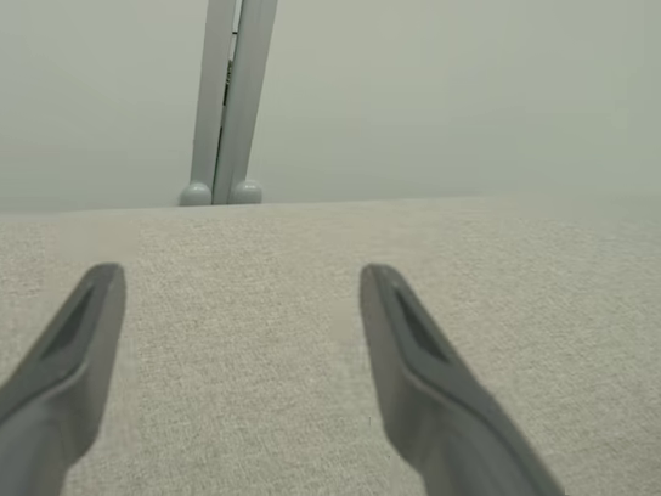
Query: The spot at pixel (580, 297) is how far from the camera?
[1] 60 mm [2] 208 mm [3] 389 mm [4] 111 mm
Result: [3] 389 mm
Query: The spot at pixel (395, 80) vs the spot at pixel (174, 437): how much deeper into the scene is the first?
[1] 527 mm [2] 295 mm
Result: [1] 527 mm
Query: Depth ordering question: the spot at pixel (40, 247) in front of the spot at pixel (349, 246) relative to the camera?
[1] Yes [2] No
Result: [1] Yes
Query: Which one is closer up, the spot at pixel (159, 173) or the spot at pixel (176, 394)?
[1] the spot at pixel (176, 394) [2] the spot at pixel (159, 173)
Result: [1] the spot at pixel (176, 394)
